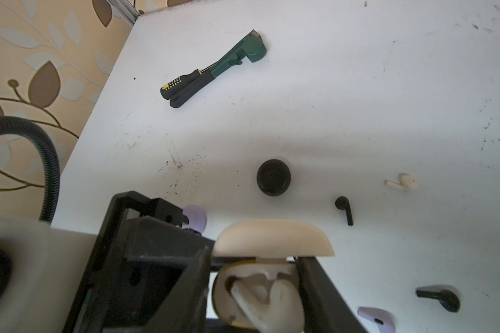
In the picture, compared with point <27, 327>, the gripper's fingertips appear higher.
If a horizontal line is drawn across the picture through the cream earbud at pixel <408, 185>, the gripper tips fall below it.
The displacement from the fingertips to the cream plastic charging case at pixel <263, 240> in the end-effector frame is 0.01 m to the right, 0.01 m up and 0.00 m forward.
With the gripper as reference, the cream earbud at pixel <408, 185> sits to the right.
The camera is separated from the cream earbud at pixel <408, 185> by 0.25 m.
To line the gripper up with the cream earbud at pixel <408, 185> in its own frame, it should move 0.18 m to the right and 0.07 m down.
